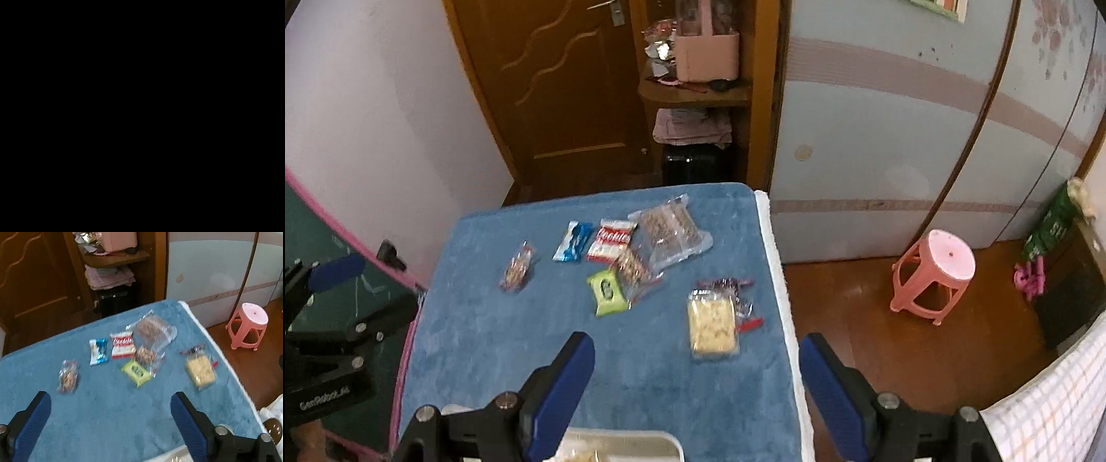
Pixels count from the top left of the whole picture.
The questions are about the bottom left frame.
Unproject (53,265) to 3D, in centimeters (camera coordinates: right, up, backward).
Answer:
(-65.2, 64.0, -112.7)

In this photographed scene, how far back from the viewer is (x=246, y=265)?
102.0cm

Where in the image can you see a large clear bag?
[153,330]

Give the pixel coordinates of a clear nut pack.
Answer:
(69, 376)

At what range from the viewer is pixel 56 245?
1011 mm

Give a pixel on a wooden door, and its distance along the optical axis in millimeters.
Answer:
(2, 248), 802 millimeters

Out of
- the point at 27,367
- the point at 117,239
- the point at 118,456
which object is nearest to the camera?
the point at 118,456

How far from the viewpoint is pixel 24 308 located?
4.186 ft

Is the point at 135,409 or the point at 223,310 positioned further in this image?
the point at 223,310

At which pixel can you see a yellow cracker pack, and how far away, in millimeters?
(199, 372), 422 millimeters

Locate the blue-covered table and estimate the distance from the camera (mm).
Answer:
(98, 419), 382 mm

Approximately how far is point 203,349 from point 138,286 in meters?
0.739

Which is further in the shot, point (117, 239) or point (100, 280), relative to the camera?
point (100, 280)

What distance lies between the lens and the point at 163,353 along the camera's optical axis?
1.605ft

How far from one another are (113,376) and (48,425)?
21.5 cm

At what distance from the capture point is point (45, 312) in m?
1.401

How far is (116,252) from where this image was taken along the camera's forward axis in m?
0.802

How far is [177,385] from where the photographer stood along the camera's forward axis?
0.436 metres

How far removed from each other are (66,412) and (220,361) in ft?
1.439

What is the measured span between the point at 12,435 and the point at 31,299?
60.88 inches

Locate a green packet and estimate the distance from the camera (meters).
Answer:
[136,372], 0.441 meters

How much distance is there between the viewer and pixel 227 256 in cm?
89.3

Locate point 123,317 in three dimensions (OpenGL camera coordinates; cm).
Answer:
(-5.7, 9.6, -57.0)
